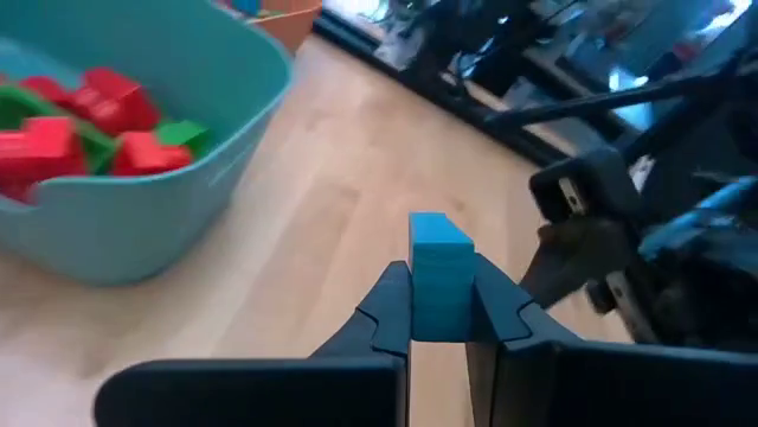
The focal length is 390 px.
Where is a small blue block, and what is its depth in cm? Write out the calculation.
Pixel: (443, 256)
Opposite edges: (412, 276), (473, 276)
Apparent size = 473 - 412 = 61 px
Actual size ≈ 1.4 cm
Depth = focal length × actual size / apparent size = 390 × 1.4 / 61 = 9.0 cm
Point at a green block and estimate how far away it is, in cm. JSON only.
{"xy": [185, 134], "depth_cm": 30.0}
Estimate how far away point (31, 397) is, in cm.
19.0
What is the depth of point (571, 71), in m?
0.913
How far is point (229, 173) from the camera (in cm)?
24.8
